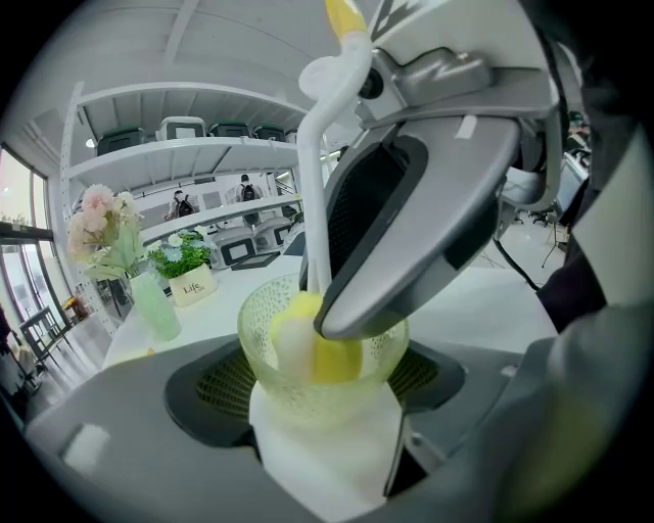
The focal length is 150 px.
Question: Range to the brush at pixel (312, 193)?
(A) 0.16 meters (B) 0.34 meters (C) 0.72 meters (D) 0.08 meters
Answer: D

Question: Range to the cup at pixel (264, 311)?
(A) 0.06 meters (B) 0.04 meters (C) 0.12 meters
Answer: A

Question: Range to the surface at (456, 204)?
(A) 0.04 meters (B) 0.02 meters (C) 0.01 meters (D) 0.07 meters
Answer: A

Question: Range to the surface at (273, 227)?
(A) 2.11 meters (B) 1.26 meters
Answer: B

